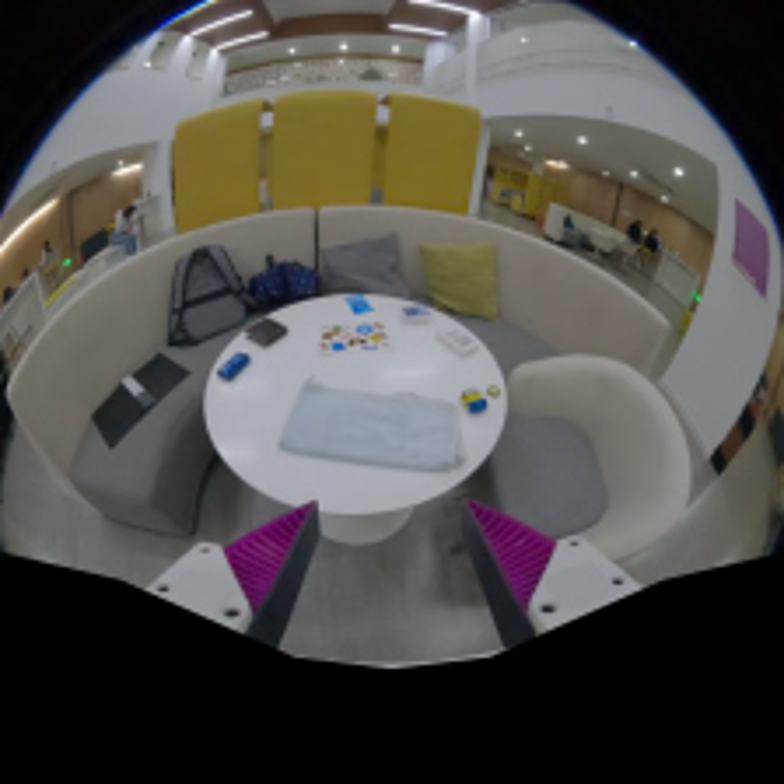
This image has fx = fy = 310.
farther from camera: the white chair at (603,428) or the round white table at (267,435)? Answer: white chair
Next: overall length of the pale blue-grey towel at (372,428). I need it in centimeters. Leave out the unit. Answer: 39.0
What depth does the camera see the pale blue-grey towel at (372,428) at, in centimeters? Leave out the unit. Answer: 65.1
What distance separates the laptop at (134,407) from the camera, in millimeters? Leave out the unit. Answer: 879
